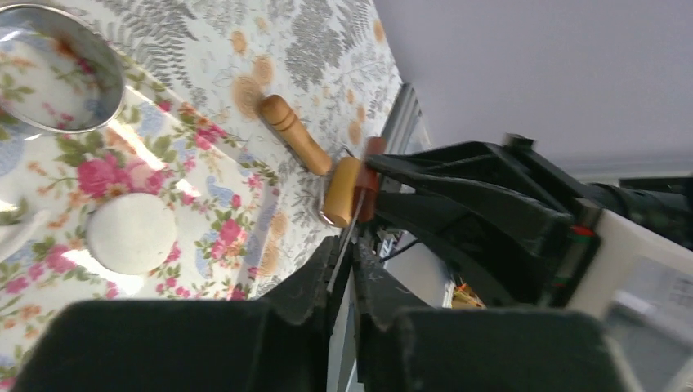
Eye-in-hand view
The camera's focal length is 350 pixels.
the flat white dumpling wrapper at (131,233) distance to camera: 0.255 metres.
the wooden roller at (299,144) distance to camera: 0.404 metres.
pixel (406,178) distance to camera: 0.207 metres.
